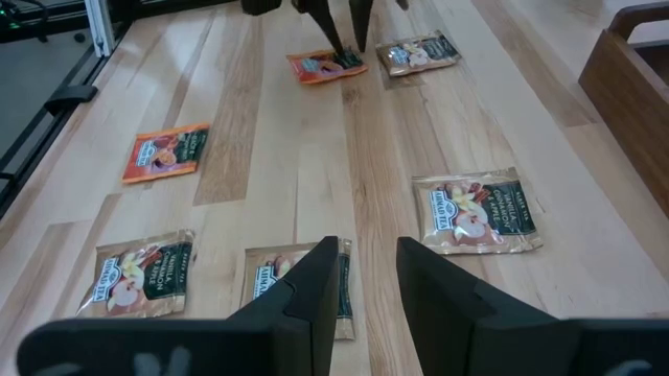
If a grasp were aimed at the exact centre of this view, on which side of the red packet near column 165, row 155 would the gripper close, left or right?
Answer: Right
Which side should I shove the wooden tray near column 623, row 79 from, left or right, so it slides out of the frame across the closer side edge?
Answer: Left
